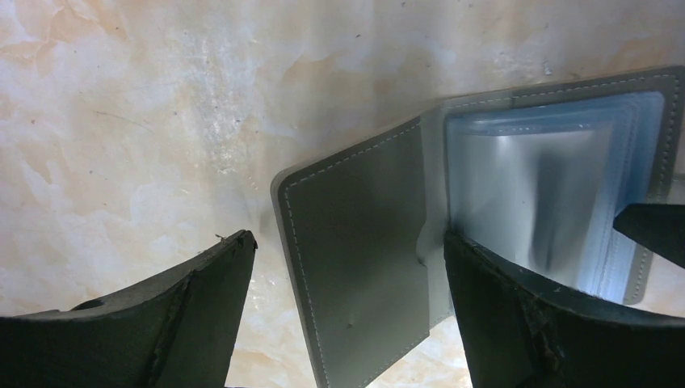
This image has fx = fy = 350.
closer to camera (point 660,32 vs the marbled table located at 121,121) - point 660,32
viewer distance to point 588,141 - 0.129 metres
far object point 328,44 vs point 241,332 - point 241,332
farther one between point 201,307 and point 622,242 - point 622,242
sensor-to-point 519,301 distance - 0.084 metres
